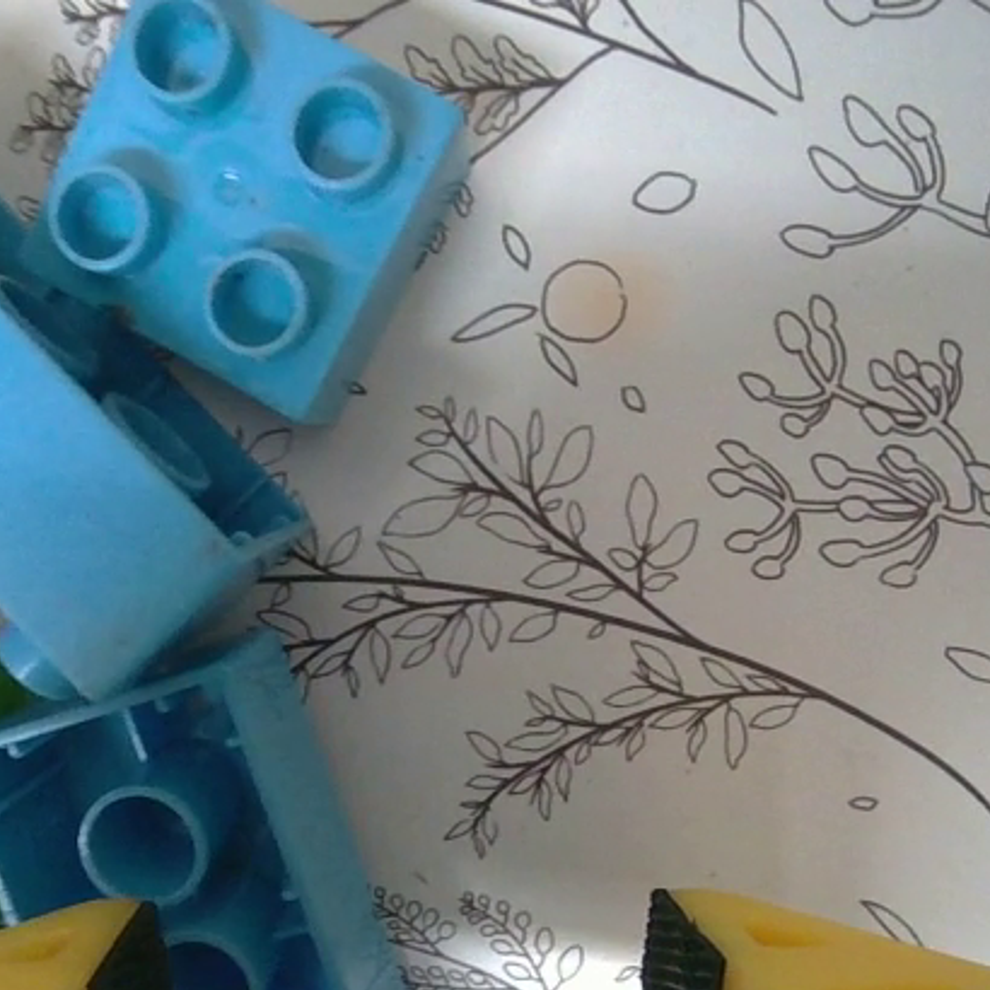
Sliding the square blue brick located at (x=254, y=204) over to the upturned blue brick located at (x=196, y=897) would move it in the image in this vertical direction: down.
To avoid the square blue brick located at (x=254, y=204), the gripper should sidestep right.
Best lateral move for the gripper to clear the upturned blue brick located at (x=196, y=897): right.
